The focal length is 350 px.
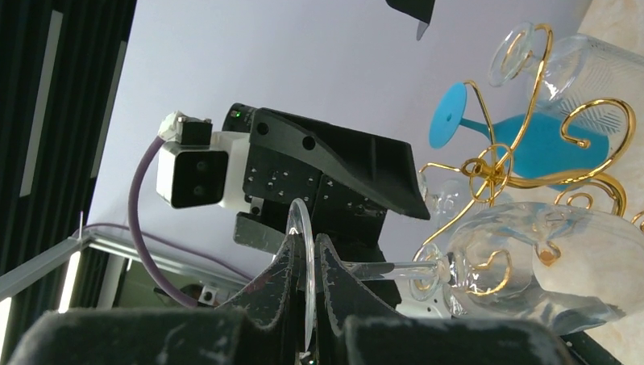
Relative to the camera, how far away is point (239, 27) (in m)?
0.779

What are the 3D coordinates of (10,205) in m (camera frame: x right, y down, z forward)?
(-1.900, 0.140, 2.084)

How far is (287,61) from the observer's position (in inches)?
31.43

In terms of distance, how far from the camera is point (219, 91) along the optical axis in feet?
2.656

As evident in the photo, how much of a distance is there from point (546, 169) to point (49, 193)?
2.956 meters

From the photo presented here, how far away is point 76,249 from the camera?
802mm

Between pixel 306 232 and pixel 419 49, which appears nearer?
pixel 306 232

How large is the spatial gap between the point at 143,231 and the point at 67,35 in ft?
6.416

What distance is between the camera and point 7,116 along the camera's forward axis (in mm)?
1889

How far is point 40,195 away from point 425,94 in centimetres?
262.7

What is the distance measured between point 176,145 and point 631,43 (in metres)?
0.768

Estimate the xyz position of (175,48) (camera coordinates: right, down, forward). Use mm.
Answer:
(-332, -304, 786)

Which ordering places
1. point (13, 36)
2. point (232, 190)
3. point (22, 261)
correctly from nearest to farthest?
point (232, 190) < point (13, 36) < point (22, 261)

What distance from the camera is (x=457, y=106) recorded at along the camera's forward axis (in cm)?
36.5

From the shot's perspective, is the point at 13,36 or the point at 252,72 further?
the point at 13,36

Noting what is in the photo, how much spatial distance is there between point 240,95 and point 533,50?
65.3 centimetres

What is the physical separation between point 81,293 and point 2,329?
34.12 inches

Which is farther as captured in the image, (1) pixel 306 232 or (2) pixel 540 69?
(2) pixel 540 69

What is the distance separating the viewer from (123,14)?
2604 mm

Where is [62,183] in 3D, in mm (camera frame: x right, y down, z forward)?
(-1892, 9, 2501)

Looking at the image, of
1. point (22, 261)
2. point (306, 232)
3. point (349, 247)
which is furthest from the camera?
point (22, 261)

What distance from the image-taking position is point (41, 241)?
8.084 feet

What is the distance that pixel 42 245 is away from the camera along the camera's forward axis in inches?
97.48
